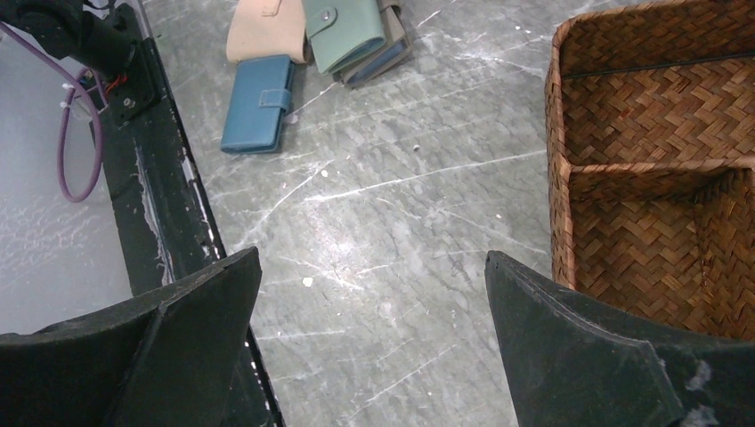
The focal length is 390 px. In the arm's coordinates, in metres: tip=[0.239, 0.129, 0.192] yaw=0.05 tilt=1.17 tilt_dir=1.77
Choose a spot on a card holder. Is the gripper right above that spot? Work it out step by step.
Card holder: pixel (260, 95)
Spot straight below the gripper: (452, 292)
Error right in the picture ≈ -0.189 m
Error up in the picture ≈ 0.207 m
Picture right, in the arm's axes = (cos(yaw), sin(yaw)) = (cos(0.05), sin(0.05)) = (0.999, 0.050)
Picture up, in the arm's axes = (-sin(yaw), cos(yaw)) = (-0.050, 0.999)
Move = error right × picture right + error up × picture up = -0.189 × (0.999, 0.050) + 0.207 × (-0.050, 0.999) = (-0.199, 0.197) m
Goal = tip + move = (0.239, 0.129) + (-0.199, 0.197) = (0.040, 0.326) m
Length of the move = √((-0.199)² + 0.197²) = 0.280 m
Lined up (within 0.02 m)? 0.280 ≥ 0.02, so no
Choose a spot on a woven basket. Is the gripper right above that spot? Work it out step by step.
Woven basket: pixel (651, 79)
Spot straight below the gripper: (452, 292)
Error right in the picture ≈ 0.167 m
Error up in the picture ≈ 0.161 m
Picture right, in the arm's axes = (cos(yaw), sin(yaw)) = (cos(0.05), sin(0.05)) = (0.999, 0.050)
Picture up, in the arm's axes = (-sin(yaw), cos(yaw)) = (-0.050, 0.999)
Move = error right × picture right + error up × picture up = 0.167 × (0.999, 0.050) + 0.161 × (-0.050, 0.999) = (0.159, 0.169) m
Goal = tip + move = (0.239, 0.129) + (0.159, 0.169) = (0.398, 0.298) m
Length of the move = √(0.159² + 0.169²) = 0.232 m
Lined up (within 0.02 m)? 0.232 ≥ 0.02, so no
